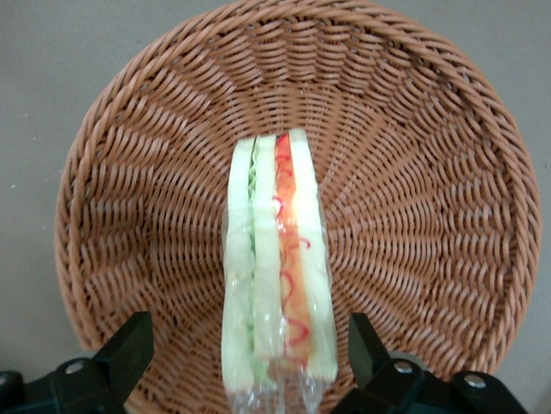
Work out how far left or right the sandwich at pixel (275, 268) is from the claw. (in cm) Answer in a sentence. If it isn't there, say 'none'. Compared with the fingertips, the sandwich at pixel (275, 268) sits off to the side by 1.1 centimetres to the right.
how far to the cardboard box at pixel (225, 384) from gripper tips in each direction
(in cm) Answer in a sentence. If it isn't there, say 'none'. none
